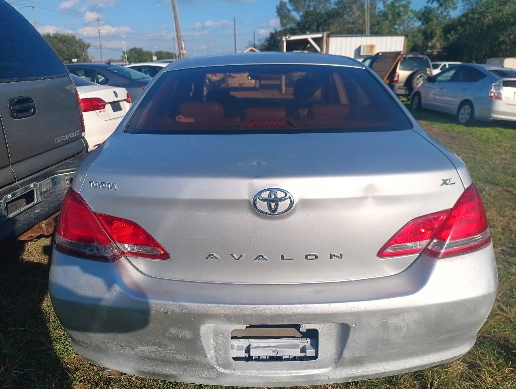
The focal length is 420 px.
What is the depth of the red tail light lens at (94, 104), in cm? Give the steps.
Opposite edges: (80, 105), (106, 102)
Actual size ≈ 25.0 cm
Size in the image = √((106 − 80)² + (105 − 102)²) = 26 px
Depth = focal length × actual size / size in the image = 420 × 25.0 / 26 = 403.8 cm
